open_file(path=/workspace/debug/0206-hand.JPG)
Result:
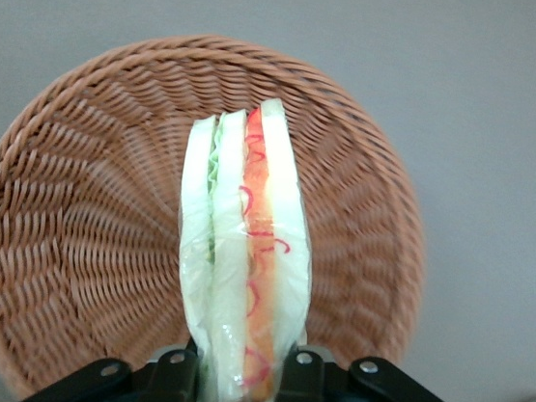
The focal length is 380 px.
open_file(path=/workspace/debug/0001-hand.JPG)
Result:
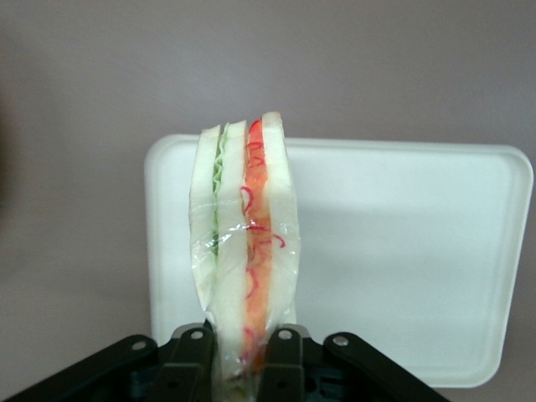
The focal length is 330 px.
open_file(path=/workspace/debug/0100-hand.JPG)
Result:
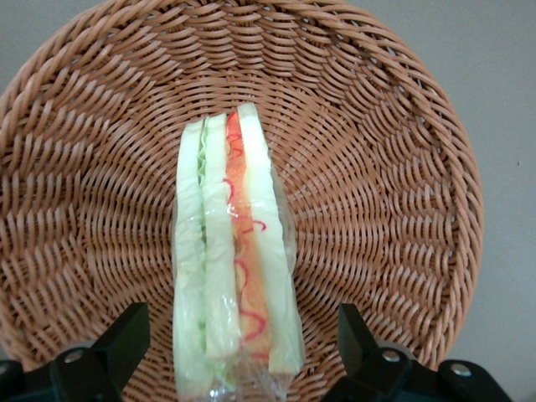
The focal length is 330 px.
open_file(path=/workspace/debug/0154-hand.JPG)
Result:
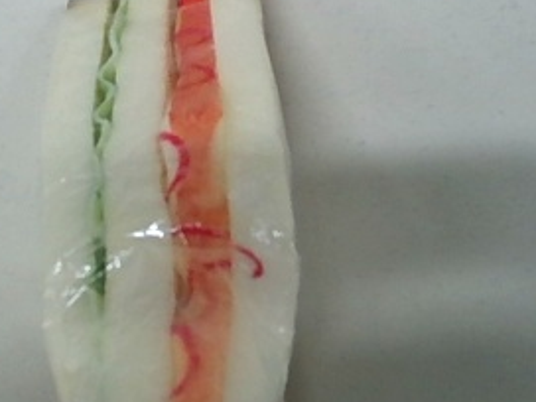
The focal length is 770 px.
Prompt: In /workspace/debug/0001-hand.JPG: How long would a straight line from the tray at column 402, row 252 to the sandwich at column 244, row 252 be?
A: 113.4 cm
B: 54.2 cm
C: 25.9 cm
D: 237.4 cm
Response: C

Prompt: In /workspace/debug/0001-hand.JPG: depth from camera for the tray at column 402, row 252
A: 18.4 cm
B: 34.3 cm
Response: B

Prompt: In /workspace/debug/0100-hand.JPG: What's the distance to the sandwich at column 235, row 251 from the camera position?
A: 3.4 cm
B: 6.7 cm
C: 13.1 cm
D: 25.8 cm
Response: C

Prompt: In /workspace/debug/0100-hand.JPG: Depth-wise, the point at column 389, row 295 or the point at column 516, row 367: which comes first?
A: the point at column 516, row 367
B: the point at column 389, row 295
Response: B

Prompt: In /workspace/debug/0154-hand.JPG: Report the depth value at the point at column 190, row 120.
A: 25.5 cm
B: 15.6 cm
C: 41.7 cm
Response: B

